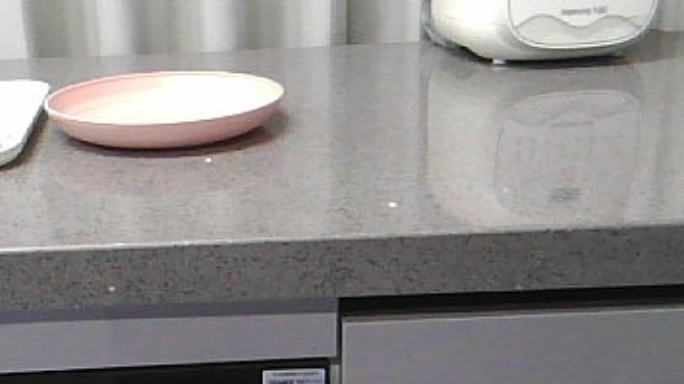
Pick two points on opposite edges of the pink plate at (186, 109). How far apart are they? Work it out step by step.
True size ≈ 18.4 cm
Edge pixels: (47, 109), (273, 109)
Size in the image = 273 - 47 = 226 px
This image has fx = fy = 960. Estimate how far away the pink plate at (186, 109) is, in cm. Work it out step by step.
Distance = focal length × true size / size in the image = 960 × 18.4 / 226 = 78.2 cm
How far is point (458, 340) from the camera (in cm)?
58.4
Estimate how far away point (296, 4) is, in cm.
115.3
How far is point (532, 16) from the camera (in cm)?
92.2
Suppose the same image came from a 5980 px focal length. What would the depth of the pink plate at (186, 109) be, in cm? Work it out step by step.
Distance = focal length × true size / size in the image = 5980 × 18.4 / 226 = 486.9 cm
